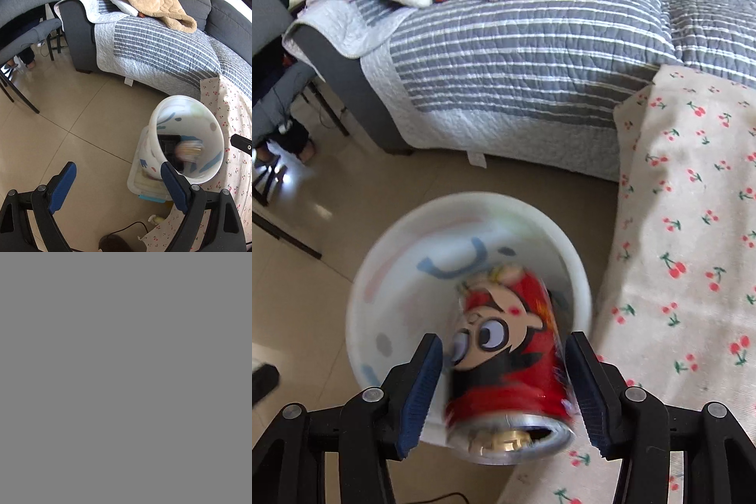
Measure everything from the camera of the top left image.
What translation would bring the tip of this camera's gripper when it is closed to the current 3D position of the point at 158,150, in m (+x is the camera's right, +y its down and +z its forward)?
(0.059, -0.002, 0.055)

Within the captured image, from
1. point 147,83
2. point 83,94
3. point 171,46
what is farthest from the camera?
point 83,94

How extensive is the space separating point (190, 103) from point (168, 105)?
60mm

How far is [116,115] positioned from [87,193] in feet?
1.241

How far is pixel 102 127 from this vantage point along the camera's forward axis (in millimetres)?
543

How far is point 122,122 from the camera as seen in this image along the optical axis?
1.838ft

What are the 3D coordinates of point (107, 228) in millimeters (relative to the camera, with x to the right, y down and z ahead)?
(-69, 413, 345)

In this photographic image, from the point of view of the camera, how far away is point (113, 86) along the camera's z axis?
2.170 feet

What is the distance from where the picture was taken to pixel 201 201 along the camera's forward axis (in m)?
0.052

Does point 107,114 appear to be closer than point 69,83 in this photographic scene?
Yes

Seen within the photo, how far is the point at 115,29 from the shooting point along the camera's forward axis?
1.222ft

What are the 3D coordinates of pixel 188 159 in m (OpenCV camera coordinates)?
(0.177, 0.091, 0.291)

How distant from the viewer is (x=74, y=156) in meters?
0.475

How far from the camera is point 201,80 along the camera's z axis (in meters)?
0.379

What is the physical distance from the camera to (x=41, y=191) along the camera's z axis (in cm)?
5.6

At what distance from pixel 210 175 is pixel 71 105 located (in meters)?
0.651

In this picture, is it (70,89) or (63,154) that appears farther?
(70,89)

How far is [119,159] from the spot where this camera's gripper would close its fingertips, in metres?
0.369

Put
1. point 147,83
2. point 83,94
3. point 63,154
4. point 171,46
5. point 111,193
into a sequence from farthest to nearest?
point 83,94 → point 147,83 → point 63,154 → point 111,193 → point 171,46

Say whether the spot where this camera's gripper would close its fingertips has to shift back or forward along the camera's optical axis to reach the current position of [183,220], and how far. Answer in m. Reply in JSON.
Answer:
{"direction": "back", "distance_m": 0.086}

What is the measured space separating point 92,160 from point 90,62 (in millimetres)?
530

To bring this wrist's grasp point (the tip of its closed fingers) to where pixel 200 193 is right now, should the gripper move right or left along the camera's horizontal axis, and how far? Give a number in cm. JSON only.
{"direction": "right", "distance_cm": 5.8}

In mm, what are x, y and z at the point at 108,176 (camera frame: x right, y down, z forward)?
(-69, 206, 448)

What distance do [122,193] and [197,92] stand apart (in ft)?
1.747

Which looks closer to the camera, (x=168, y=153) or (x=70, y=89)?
(x=168, y=153)

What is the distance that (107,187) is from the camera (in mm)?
428

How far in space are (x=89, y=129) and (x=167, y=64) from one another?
450mm
